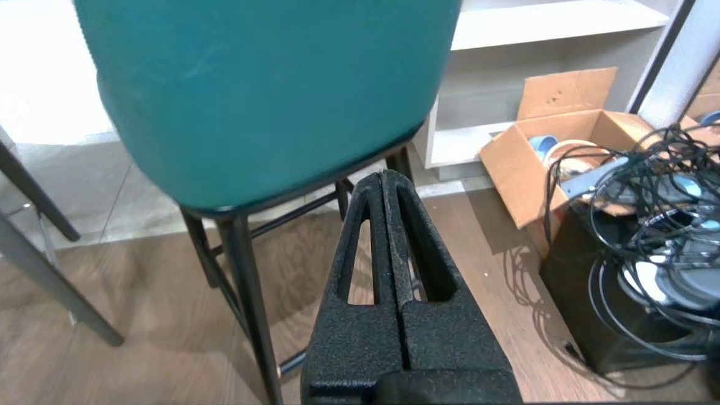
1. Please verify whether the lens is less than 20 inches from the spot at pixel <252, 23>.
Yes
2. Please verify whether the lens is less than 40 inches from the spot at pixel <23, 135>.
No
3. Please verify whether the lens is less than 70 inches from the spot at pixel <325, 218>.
Yes
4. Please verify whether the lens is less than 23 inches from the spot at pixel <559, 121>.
No
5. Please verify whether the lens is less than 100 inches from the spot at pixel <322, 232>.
Yes
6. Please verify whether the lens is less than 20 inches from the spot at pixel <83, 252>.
No
